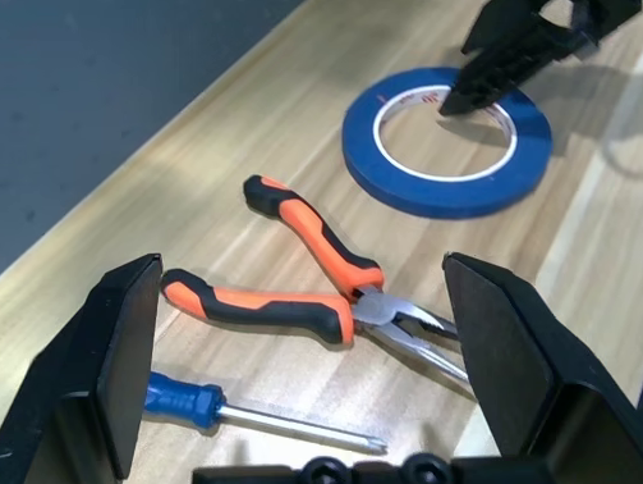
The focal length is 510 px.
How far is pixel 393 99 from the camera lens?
34.7 centimetres

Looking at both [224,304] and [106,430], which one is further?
[224,304]

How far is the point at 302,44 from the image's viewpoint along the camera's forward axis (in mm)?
389

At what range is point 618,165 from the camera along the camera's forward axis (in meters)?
0.320

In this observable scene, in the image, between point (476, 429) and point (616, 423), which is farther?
point (476, 429)

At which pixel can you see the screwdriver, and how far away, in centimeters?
[251,416], 21.5 centimeters

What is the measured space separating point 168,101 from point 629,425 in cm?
31.1

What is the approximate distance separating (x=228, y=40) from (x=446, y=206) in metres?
0.194

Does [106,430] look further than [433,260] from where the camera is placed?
No

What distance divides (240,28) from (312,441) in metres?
0.286

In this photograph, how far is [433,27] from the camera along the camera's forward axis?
0.409m

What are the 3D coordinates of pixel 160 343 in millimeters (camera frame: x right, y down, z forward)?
(-80, 50, 243)

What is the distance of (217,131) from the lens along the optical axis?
33.1cm

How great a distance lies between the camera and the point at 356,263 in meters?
0.259

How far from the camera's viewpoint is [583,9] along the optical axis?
286mm

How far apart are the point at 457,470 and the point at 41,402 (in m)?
0.060

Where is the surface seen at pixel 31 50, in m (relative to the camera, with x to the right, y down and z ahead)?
(-0.136, -0.090, 0.229)

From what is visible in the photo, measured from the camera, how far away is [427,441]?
0.697 feet
